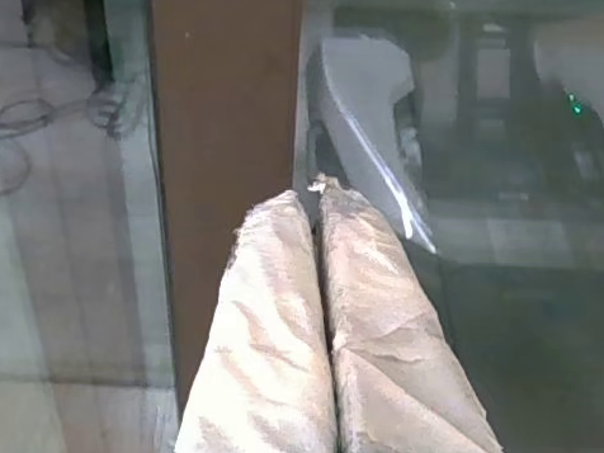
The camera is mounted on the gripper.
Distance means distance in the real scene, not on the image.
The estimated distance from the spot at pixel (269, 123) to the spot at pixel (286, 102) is 1.6 cm.
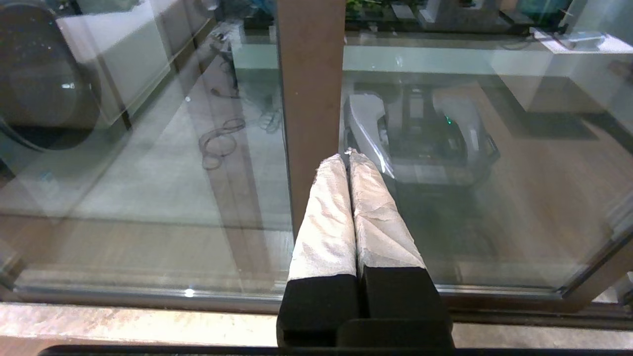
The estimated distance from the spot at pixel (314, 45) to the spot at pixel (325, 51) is 1.3 cm.
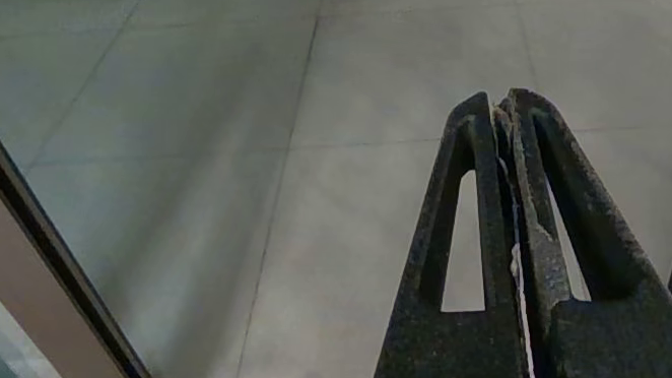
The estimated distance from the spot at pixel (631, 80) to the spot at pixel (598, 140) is 19.8 cm.
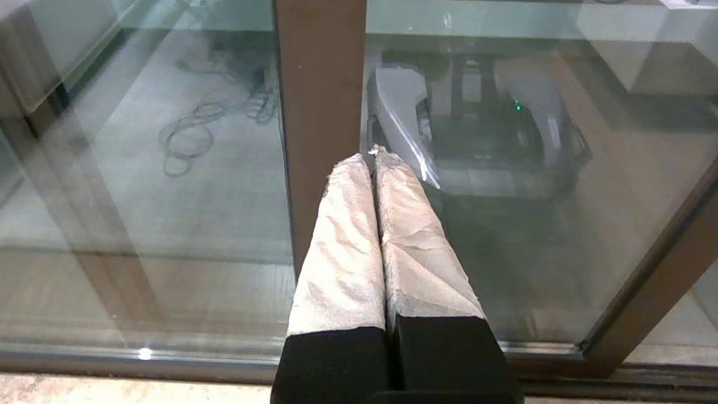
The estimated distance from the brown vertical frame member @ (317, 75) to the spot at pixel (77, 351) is 82.8 cm.
